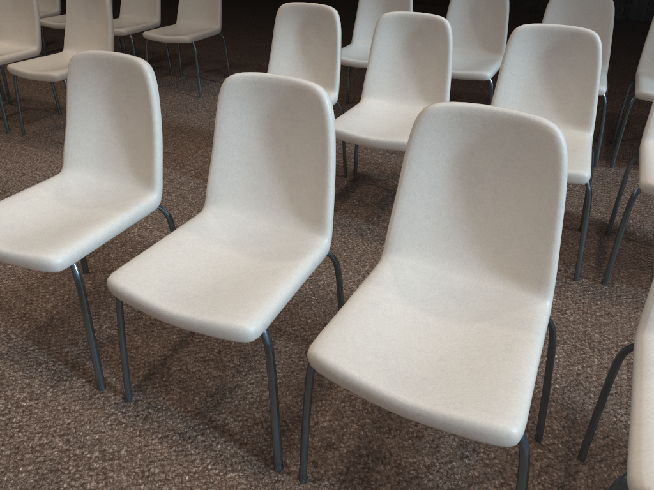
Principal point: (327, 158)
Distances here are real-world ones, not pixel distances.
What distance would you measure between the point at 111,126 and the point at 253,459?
3.75 feet

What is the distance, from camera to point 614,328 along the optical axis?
1.95 meters

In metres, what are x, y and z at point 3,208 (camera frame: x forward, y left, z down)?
(1.74, 1.00, 0.15)

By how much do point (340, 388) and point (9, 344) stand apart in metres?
1.11

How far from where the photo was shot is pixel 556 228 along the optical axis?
4.25ft

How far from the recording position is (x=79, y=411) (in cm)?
161

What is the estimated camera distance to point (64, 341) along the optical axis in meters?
1.87

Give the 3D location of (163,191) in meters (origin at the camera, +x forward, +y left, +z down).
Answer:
(2.88, 0.84, 0.17)

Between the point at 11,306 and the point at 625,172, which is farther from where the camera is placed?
the point at 625,172

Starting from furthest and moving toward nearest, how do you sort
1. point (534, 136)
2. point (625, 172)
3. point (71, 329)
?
1. point (625, 172)
2. point (71, 329)
3. point (534, 136)

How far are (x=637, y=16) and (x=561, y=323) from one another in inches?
278

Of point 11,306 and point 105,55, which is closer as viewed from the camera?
point 105,55

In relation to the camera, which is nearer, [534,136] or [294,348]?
[534,136]

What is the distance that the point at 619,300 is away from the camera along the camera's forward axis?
6.86 ft

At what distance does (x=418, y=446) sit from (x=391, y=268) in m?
0.50

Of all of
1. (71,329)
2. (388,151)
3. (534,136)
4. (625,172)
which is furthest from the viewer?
(388,151)

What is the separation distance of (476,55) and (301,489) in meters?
2.91

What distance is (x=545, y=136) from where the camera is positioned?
4.16 feet

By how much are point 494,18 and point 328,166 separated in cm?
250

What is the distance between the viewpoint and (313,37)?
290cm

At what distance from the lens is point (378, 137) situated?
2.33m

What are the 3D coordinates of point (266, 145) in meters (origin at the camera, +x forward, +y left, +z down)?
(1.67, 0.18, -0.04)

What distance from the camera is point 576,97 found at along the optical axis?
236 cm
